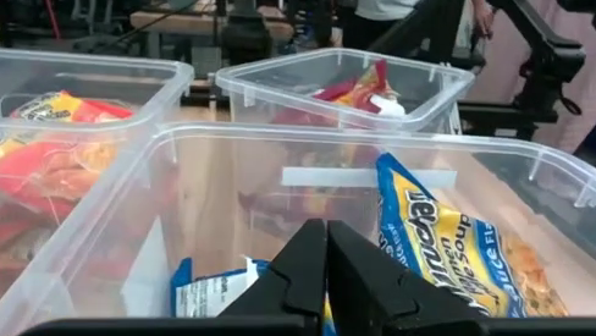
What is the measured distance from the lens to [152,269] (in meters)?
0.22

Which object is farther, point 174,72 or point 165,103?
point 174,72

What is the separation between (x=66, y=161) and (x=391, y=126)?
0.21m

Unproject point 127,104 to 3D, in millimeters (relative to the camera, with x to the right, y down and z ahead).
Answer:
(-171, -64, 389)

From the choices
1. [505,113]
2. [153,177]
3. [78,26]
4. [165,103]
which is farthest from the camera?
[78,26]

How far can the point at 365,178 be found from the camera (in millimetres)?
255

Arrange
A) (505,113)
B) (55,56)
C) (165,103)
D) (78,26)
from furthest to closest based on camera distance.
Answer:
(78,26)
(505,113)
(55,56)
(165,103)

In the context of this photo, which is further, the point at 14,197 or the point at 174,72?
the point at 174,72

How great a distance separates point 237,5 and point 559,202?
0.50m

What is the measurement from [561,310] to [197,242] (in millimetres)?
229

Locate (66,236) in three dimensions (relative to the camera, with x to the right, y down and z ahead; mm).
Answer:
(-91, 27, 151)

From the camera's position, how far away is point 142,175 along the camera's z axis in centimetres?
21.1

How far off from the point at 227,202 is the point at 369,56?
327 millimetres

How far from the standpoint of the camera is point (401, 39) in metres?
0.75

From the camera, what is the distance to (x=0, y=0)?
407.9cm

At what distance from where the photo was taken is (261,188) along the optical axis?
10.44 inches

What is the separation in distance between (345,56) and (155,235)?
38.3cm

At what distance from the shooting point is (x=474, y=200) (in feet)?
0.91

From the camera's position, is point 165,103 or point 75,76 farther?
point 75,76

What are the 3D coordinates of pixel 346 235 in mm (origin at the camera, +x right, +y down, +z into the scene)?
(11, 16, 94)

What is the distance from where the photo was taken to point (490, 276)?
229 mm

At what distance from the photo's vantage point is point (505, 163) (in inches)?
10.56

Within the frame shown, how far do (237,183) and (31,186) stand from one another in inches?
5.02
